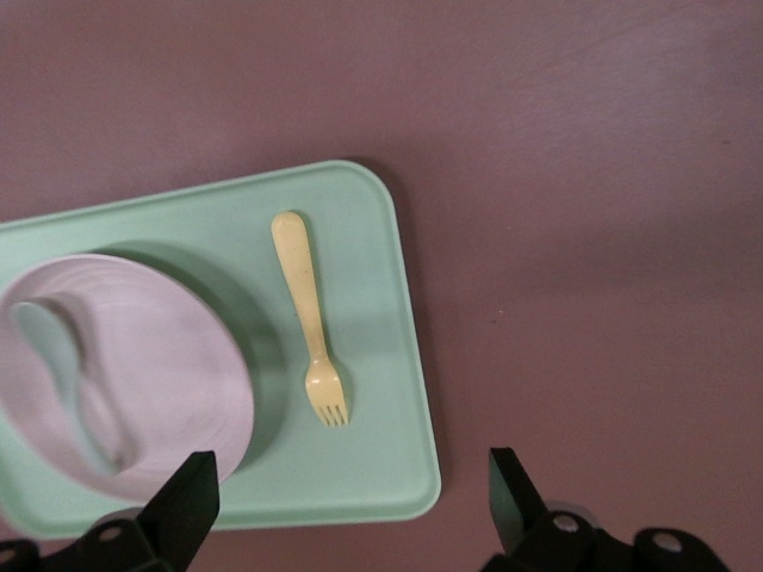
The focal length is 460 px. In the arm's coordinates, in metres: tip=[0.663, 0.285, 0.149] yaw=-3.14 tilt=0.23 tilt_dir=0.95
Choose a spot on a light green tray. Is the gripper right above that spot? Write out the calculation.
Light green tray: at (366, 471)
Spot straight below the gripper: (397, 308)
Offset right in the image ≈ -0.024 m
Offset up in the image ≈ -0.134 m
Image right, in the arm's axes = (cos(yaw), sin(yaw)) = (cos(-3.14), sin(-3.14)) = (-1.000, -0.002)
Image up, in the arm's axes = (-sin(yaw), cos(yaw)) = (0.002, -1.000)
Move = offset right · image right + offset up · image up = -0.024 · (-1.000, -0.002) + (-0.134) · (0.002, -1.000) = (0.024, 0.134) m
Target = tip + move = (0.663, 0.285) + (0.024, 0.134) = (0.687, 0.419) m
Distance to move = √(0.024² + 0.134²) = 0.136 m
Lined up (within 0.02 m)? 0.136 ≥ 0.02, so no
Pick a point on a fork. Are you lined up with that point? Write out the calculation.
Fork: at (290, 235)
Spot straight below the gripper: (397, 308)
Offset right in the image ≈ -0.069 m
Offset up in the image ≈ 0.050 m
Image right, in the arm's axes = (cos(yaw), sin(yaw)) = (cos(-3.14), sin(-3.14)) = (-1.000, -0.002)
Image up, in the arm's axes = (-sin(yaw), cos(yaw)) = (0.002, -1.000)
Move = offset right · image right + offset up · image up = -0.069 · (-1.000, -0.002) + 0.050 · (0.002, -1.000) = (0.069, -0.050) m
Target = tip + move = (0.663, 0.285) + (0.069, -0.050) = (0.732, 0.235) m
Distance to move = √(0.069² + (-0.050)²) = 0.085 m
Lined up (within 0.02 m)? 0.085 ≥ 0.02, so no
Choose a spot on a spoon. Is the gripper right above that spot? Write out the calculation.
Spoon: at (45, 330)
Spot straight below the gripper: (397, 308)
Offset right in the image ≈ -0.255 m
Offset up in the image ≈ -0.021 m
Image right, in the arm's axes = (cos(yaw), sin(yaw)) = (cos(-3.14), sin(-3.14)) = (-1.000, -0.002)
Image up, in the arm's axes = (-sin(yaw), cos(yaw)) = (0.002, -1.000)
Move = offset right · image right + offset up · image up = -0.255 · (-1.000, -0.002) + (-0.021) · (0.002, -1.000) = (0.255, 0.022) m
Target = tip + move = (0.663, 0.285) + (0.255, 0.022) = (0.918, 0.307) m
Distance to move = √(0.255² + 0.022²) = 0.256 m
Lined up (within 0.02 m)? 0.256 ≥ 0.02, so no
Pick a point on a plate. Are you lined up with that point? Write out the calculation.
Plate: at (165, 375)
Spot straight below the gripper: (397, 308)
Offset right in the image ≈ -0.176 m
Offset up in the image ≈ -0.060 m
Image right, in the arm's axes = (cos(yaw), sin(yaw)) = (cos(-3.14), sin(-3.14)) = (-1.000, -0.002)
Image up, in the arm's axes = (-sin(yaw), cos(yaw)) = (0.002, -1.000)
Move = offset right · image right + offset up · image up = -0.176 · (-1.000, -0.002) + (-0.060) · (0.002, -1.000) = (0.176, 0.060) m
Target = tip + move = (0.663, 0.285) + (0.176, 0.060) = (0.839, 0.345) m
Distance to move = √(0.176² + 0.060²) = 0.186 m
Lined up (within 0.02 m)? 0.186 ≥ 0.02, so no
